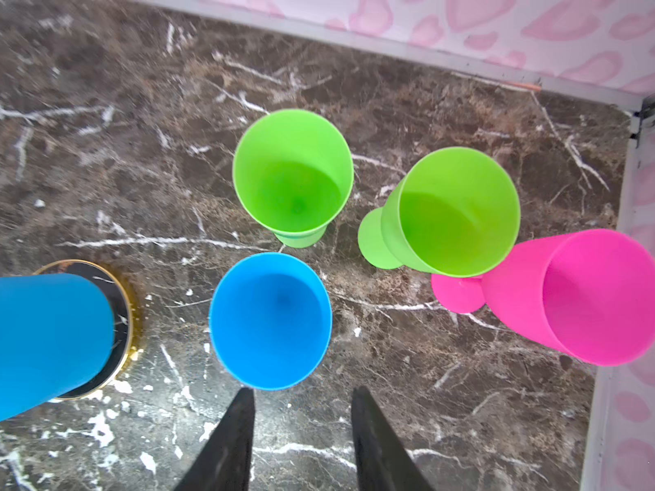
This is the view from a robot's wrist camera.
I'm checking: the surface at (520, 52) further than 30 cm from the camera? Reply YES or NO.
YES

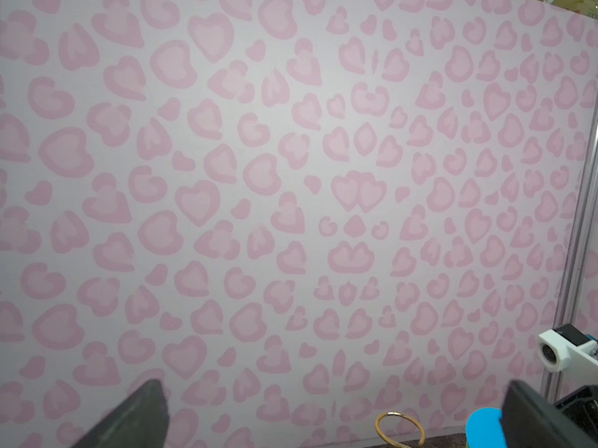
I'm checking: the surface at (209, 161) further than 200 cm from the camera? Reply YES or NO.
NO

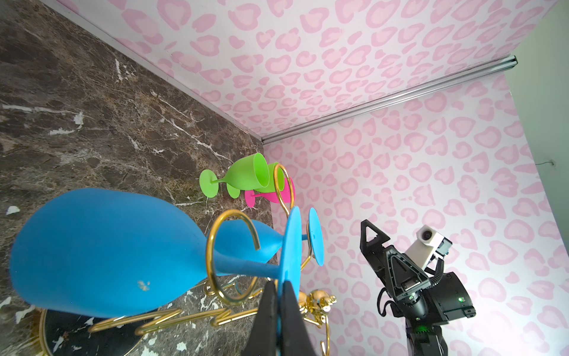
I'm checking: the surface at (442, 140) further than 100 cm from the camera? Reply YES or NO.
NO

